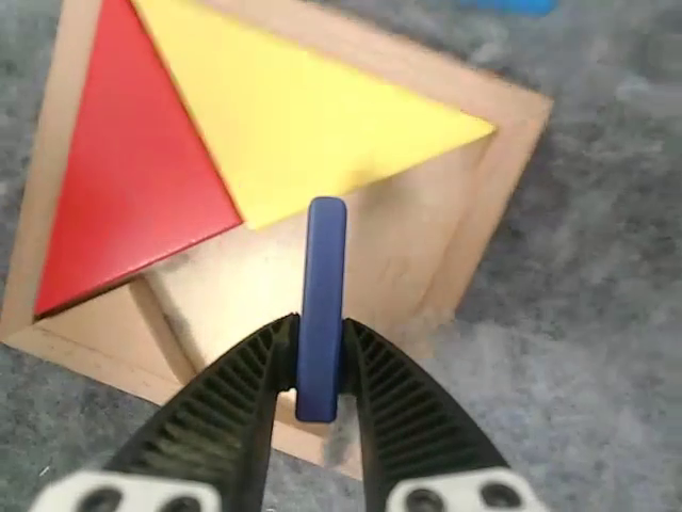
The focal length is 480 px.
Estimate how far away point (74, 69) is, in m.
0.132
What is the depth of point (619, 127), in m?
0.126
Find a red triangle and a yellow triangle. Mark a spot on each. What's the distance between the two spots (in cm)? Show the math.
Red triangle: at (145, 196), depth: about 13.3 cm
Yellow triangle: at (296, 127), depth: about 12.4 cm
Gap across the image: about 4.6 cm
Depth gap = 13.3 - 12.4 = 0.9 cm
Straight-line distance = sqrt(gap across the image^2 + depth gap^2) = sqrt(4.6^2 + 0.9^2) = 4.7 cm
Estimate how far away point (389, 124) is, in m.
0.122
